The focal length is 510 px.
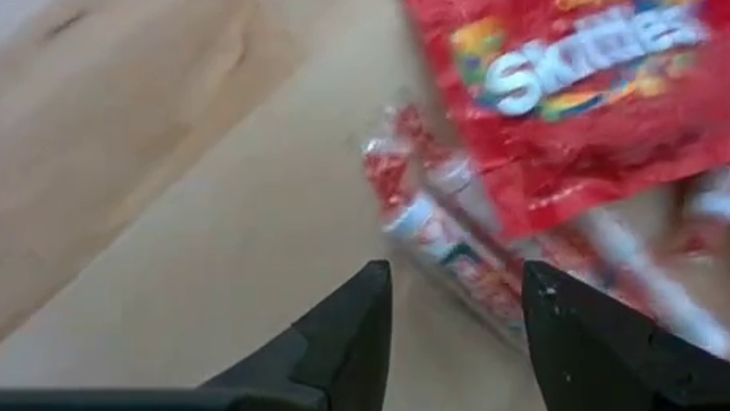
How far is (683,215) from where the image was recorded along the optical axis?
120mm

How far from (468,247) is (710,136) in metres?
0.062

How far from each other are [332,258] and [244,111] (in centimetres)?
3.7

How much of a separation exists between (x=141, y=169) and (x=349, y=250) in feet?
0.154

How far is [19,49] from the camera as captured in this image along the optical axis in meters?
0.108

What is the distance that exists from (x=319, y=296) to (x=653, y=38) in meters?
0.097

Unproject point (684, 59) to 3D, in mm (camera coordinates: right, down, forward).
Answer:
(75, -34, 112)

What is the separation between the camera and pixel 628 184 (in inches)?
4.18

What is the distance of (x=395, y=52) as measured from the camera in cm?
11.6

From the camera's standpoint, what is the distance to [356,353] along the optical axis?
7.1cm

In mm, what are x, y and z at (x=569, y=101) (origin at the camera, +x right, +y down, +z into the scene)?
(44, -22, 106)

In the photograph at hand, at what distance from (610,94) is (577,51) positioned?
1.2cm

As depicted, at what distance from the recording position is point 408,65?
0.117 meters

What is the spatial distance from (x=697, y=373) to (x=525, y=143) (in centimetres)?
5.8

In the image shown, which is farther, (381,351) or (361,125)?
(361,125)

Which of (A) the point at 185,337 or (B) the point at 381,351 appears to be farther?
(A) the point at 185,337

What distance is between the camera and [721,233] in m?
0.121

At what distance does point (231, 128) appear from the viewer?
11.3 cm

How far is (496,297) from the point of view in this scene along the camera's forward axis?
11.2cm

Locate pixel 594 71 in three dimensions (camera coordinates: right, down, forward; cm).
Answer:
(5.1, -2.9, 10.8)
